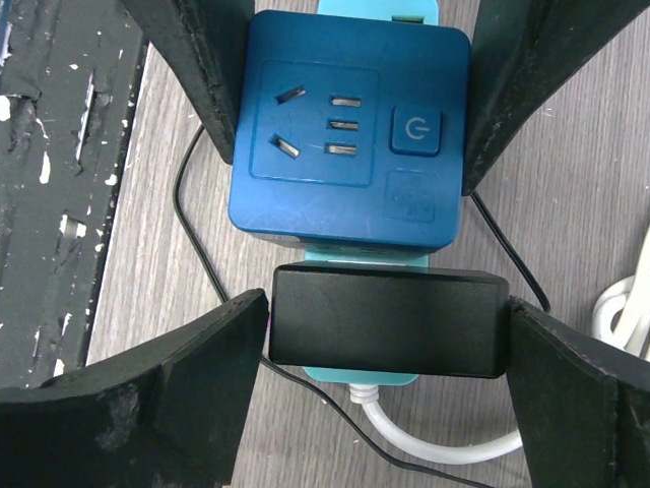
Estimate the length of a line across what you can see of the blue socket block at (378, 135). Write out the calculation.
Actual size ≈ 5.7 cm
Edge pixels: (239, 123), (463, 143)
Size in pixels = sqrt((463 - 239)^2 + (143 - 123)^2) = 225 px
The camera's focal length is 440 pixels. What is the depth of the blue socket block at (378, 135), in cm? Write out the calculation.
Distance = focal length * actual size / size in pixels = 440 * 5.7 / 225 = 11.1 cm
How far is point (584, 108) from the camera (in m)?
0.220
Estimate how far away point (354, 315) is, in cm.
12.6
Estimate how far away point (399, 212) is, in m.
0.110
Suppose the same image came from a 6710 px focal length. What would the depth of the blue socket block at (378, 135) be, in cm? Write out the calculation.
Distance = focal length * actual size / size in pixels = 6710 * 5.7 / 225 = 170.0 cm
